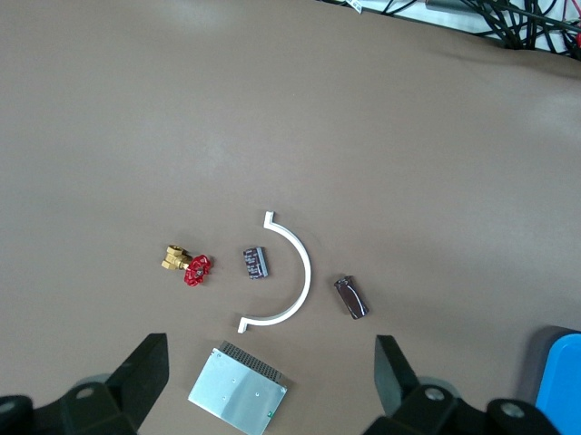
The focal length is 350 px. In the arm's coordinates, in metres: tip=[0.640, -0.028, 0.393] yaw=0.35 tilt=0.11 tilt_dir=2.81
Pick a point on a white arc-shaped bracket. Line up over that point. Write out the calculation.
White arc-shaped bracket: at (275, 319)
Going straight down, the gripper lands at: (309, 257)
Error right in the picture ≈ -0.053 m
Error up in the picture ≈ -0.097 m
Picture right, in the arm's axes = (cos(yaw), sin(yaw)) = (cos(0.35), sin(0.35)) = (0.939, 0.343)
Picture up, in the arm's axes = (-sin(yaw), cos(yaw)) = (-0.343, 0.939)
Move = error right × picture right + error up × picture up = -0.053 × (0.939, 0.343) + (-0.097) × (-0.343, 0.939) = (-0.016, -0.109) m
Target = tip + move = (0.640, -0.028) + (-0.016, -0.109) = (0.624, -0.137) m
Length of the move = √((-0.016)² + (-0.109)²) = 0.110 m
Lined up to begin with (within 0.02 m)? 0.110 ≥ 0.02, so no
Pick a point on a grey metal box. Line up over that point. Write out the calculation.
Grey metal box: at (237, 387)
Going straight down, the gripper lands at: (309, 257)
Error right in the picture ≈ -0.114 m
Error up in the picture ≈ -0.200 m
Picture right, in the arm's axes = (cos(yaw), sin(yaw)) = (cos(0.35), sin(0.35)) = (0.939, 0.343)
Picture up, in the arm's axes = (-sin(yaw), cos(yaw)) = (-0.343, 0.939)
Move = error right × picture right + error up × picture up = -0.114 × (0.939, 0.343) + (-0.200) × (-0.343, 0.939) = (-0.038, -0.227) m
Target = tip + move = (0.640, -0.028) + (-0.038, -0.227) = (0.602, -0.255) m
Length of the move = √((-0.038)² + (-0.227)²) = 0.230 m
Lined up to begin with (within 0.02 m)? 0.230 ≥ 0.02, so no
